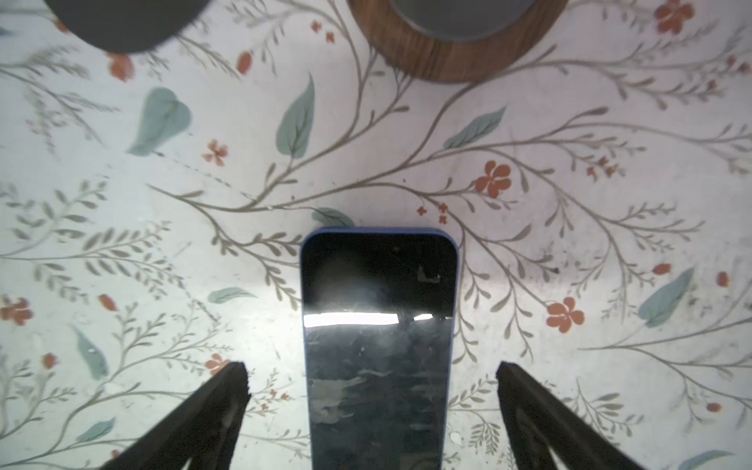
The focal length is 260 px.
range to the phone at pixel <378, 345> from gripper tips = 0.033 m.
